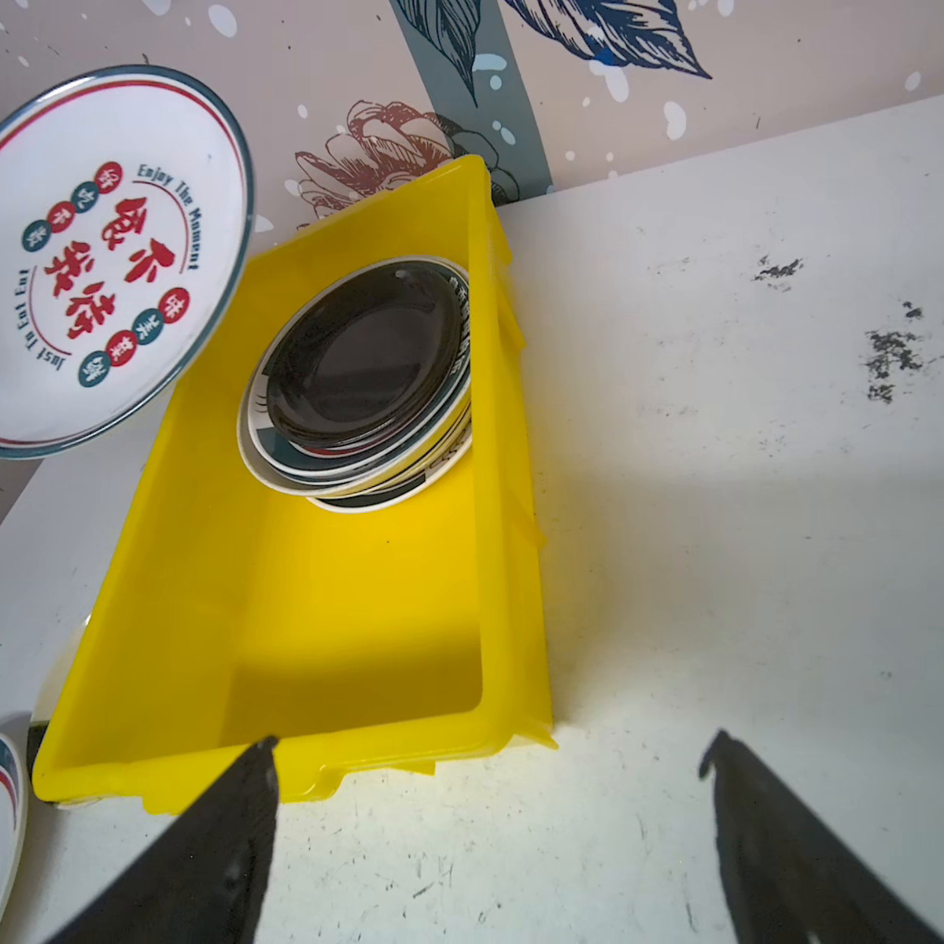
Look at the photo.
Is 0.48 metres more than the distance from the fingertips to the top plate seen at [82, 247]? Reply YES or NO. YES
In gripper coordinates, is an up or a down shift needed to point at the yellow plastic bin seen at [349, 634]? You'd move down.
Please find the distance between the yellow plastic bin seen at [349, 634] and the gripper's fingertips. 10.3 inches away.
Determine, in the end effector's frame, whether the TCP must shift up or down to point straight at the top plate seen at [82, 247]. The gripper should go up.
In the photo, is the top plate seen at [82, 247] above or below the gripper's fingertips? The top plate seen at [82, 247] appears above the gripper's fingertips in the photo.
